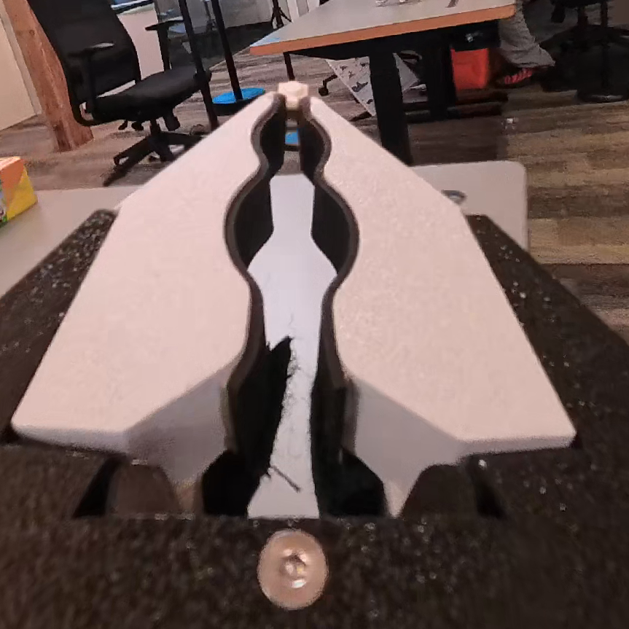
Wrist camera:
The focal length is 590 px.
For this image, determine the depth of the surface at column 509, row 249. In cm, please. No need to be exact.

Maybe 9 centimetres.

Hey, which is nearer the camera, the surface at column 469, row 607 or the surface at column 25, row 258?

Pretty sure it's the surface at column 469, row 607.

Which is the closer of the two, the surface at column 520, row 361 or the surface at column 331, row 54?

Closer: the surface at column 520, row 361

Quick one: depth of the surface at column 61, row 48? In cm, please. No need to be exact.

That's 235 centimetres.

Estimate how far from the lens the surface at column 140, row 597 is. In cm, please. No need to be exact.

Approximately 5 centimetres.

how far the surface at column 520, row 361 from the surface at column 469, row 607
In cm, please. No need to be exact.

About 3 centimetres.

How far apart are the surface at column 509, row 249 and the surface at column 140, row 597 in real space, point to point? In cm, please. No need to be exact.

The distance is about 7 centimetres.

